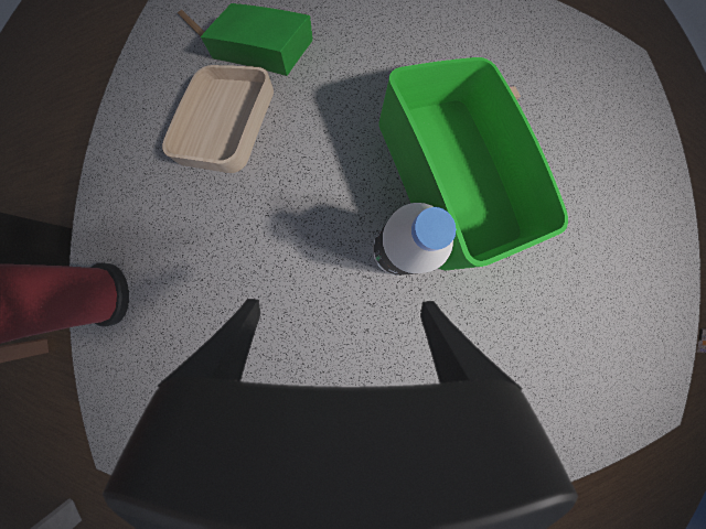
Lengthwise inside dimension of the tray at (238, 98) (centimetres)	13.6
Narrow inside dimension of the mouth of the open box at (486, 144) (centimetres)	12.7
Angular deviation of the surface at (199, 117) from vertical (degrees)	90
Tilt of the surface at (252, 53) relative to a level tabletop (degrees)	90
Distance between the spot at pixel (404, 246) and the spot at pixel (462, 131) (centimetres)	23.4
